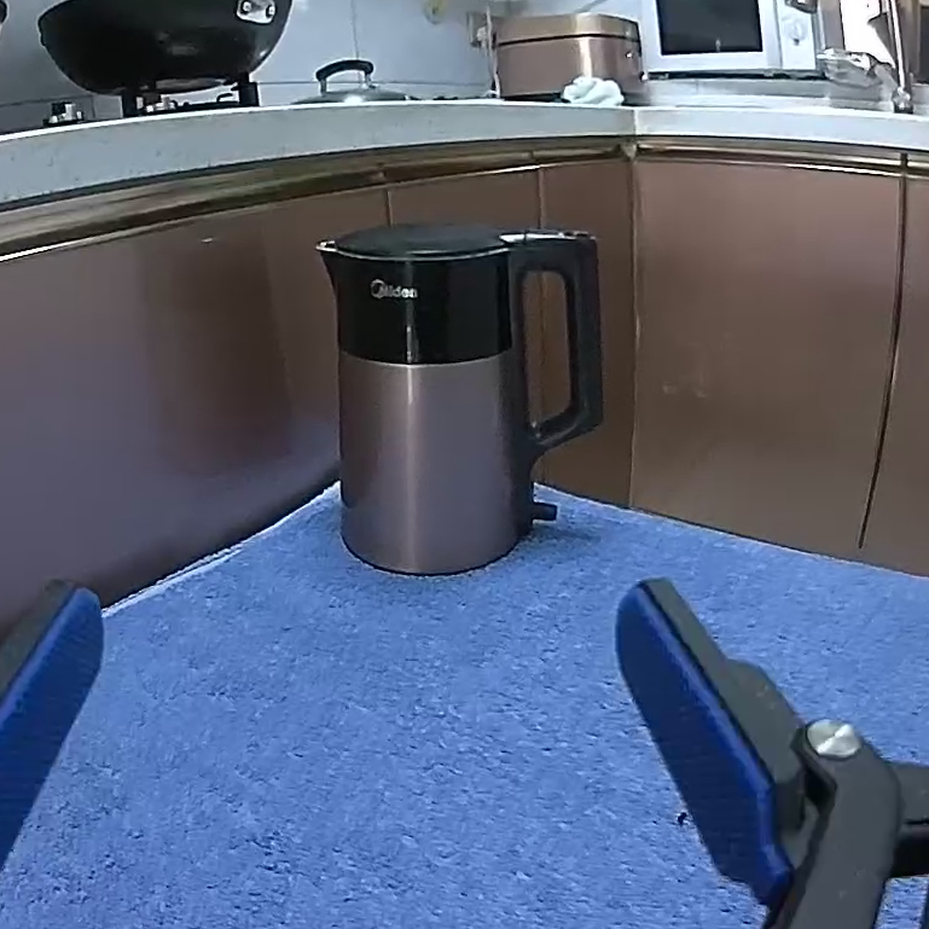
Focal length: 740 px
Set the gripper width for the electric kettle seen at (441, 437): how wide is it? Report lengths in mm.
191 millimeters
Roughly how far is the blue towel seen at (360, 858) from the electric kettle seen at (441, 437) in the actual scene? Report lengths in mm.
288 millimeters
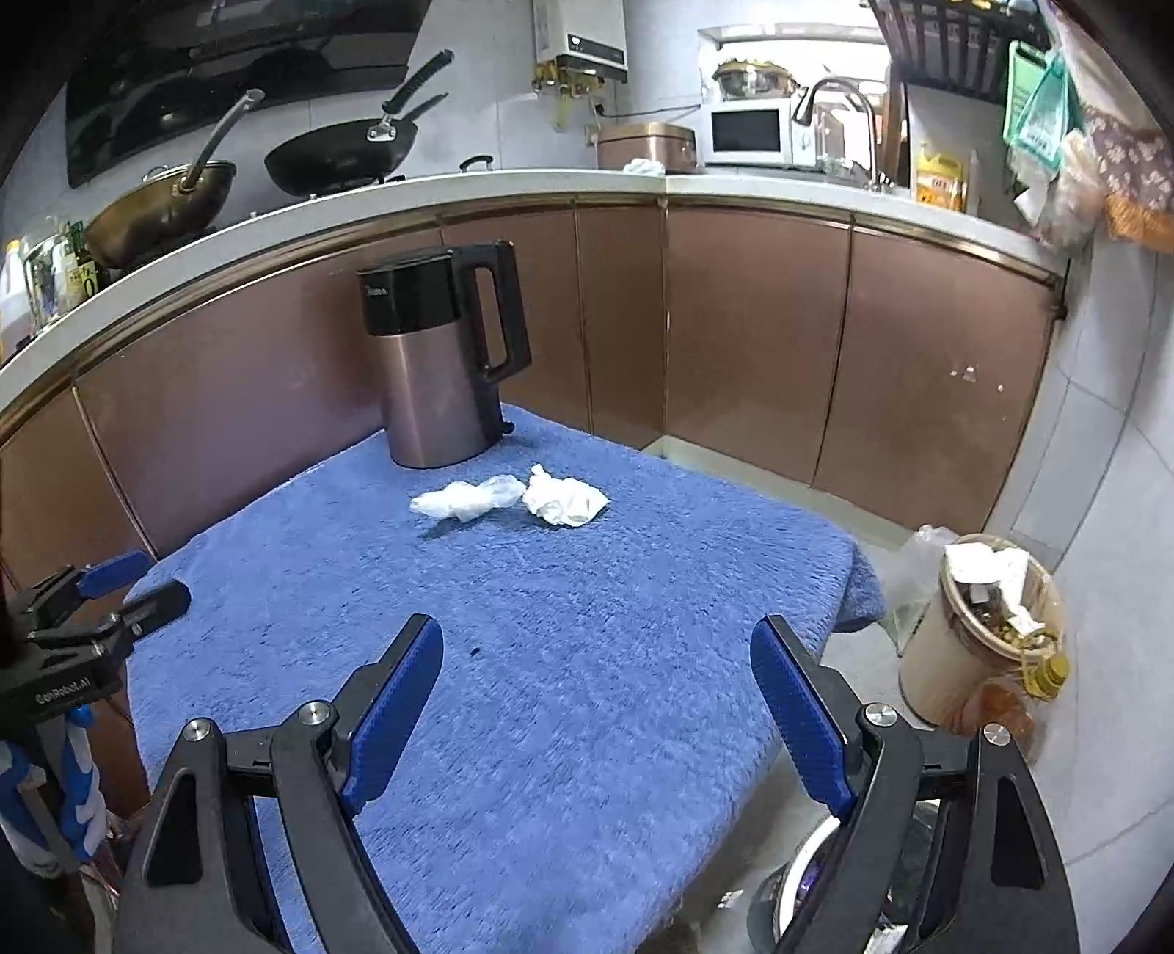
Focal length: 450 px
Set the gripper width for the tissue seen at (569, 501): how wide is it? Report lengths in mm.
65 millimeters
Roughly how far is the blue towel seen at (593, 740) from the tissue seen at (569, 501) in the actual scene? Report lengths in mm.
215 millimeters
